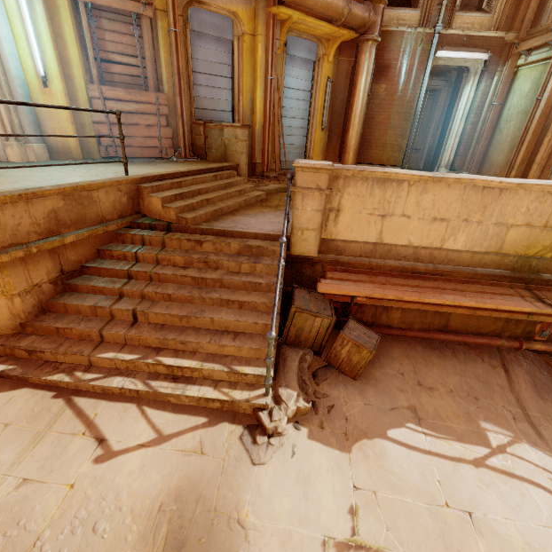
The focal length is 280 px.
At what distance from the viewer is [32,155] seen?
19.5 ft

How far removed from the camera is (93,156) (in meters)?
6.89

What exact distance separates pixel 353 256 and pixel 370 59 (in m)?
7.80

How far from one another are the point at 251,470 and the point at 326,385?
1582 mm

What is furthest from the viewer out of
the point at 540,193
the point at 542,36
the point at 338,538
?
the point at 542,36

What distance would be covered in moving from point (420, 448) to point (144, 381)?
371 centimetres

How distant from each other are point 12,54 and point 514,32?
43.1ft

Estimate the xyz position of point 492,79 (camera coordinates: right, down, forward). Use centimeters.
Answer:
(723, -654, 945)

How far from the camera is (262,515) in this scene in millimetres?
2787

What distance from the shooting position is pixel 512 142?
29.9 ft

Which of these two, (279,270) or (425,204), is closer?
(279,270)

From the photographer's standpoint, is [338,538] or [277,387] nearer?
[338,538]

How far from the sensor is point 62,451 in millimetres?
3018

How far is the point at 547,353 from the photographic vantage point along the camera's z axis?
5.40 meters

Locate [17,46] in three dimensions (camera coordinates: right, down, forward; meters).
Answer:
(-4.86, -4.31, 5.40)

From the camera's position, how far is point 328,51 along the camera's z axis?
9.24 m

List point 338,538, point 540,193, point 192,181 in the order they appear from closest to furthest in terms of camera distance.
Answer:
point 338,538 < point 540,193 < point 192,181

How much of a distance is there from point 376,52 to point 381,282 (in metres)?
8.85

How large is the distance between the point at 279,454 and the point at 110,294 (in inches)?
132

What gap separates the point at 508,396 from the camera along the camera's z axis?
4.77 meters

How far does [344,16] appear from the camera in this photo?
25.9 ft

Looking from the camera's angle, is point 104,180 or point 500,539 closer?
point 500,539

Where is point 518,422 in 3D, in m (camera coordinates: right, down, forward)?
(3.81, 2.30, 4.42)
